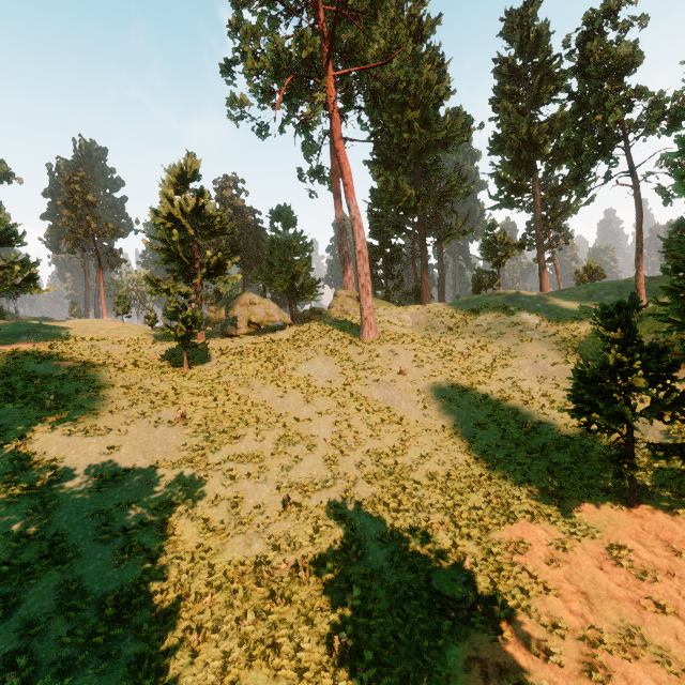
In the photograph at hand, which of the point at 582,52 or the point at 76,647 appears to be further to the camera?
the point at 582,52

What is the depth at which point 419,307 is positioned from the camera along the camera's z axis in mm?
37594

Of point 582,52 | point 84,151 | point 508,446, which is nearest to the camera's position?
point 508,446

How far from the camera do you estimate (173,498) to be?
1455cm

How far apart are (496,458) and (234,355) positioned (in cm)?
1977

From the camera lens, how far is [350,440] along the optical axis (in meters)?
18.8

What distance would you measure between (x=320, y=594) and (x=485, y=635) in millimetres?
5211

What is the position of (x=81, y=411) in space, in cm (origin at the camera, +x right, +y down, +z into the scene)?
(-1340, 355, 1761)

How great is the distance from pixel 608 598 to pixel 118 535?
16732 mm

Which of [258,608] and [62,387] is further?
[62,387]

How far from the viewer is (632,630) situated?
977 centimetres

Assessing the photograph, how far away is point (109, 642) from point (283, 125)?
31798mm

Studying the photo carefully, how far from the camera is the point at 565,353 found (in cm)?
2627

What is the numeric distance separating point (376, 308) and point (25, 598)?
112ft

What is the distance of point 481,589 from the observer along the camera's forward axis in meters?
11.9

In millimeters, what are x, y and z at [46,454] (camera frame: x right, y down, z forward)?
(-12718, 4807, 14719)

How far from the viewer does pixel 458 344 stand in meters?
30.0

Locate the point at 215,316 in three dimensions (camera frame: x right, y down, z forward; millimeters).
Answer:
(-16294, -3369, 44000)

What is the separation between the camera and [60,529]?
11.9 metres

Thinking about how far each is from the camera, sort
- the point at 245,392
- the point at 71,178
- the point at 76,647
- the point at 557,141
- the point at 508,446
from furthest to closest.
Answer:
the point at 71,178
the point at 557,141
the point at 245,392
the point at 508,446
the point at 76,647

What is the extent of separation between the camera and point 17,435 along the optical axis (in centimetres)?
1541

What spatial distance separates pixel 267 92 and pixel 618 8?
26.5m

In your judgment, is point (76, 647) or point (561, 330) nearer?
point (76, 647)
